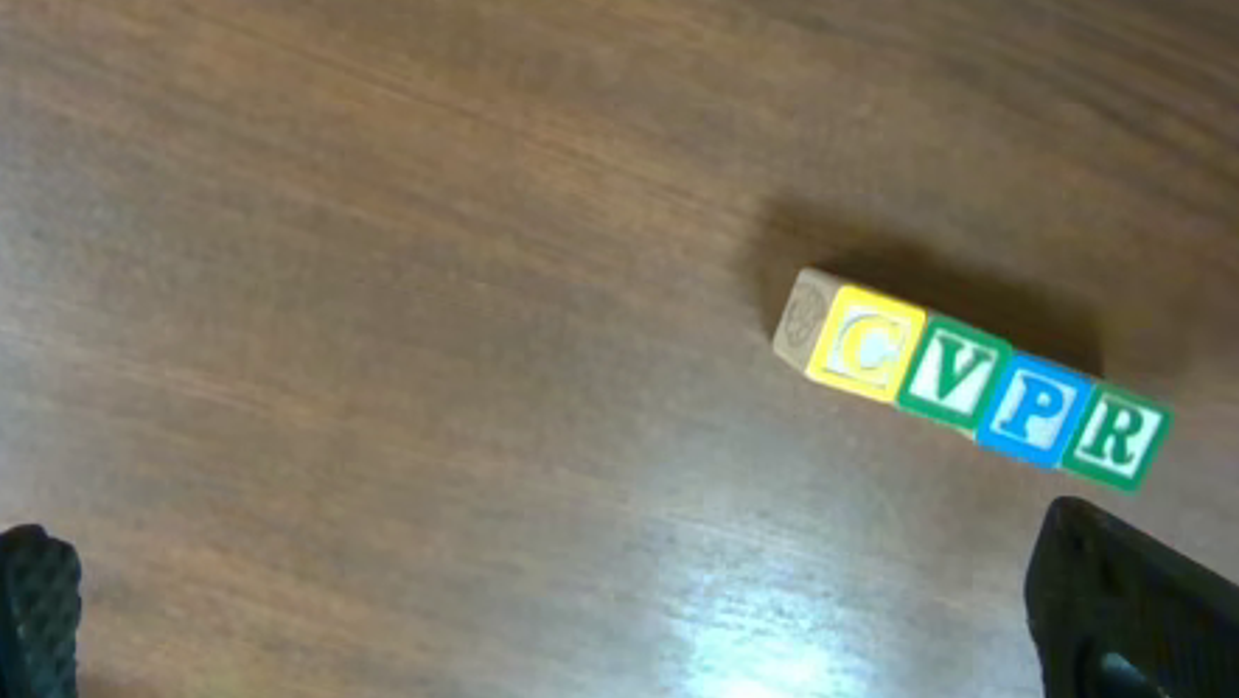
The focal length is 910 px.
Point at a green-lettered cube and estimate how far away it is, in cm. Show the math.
Position in the image: (957, 365)
Edge pixels: (935, 419), (973, 328)
Size in the image = √((973 − 935)² + (419 − 328)²) = 99 px
Physical size ≈ 2.9 cm
Depth = focal length × physical size ÷ size in the image = 910 × 2.9 ÷ 99 = 26.7 cm
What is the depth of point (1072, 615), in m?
0.085
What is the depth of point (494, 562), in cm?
30.3
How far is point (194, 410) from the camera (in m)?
0.285
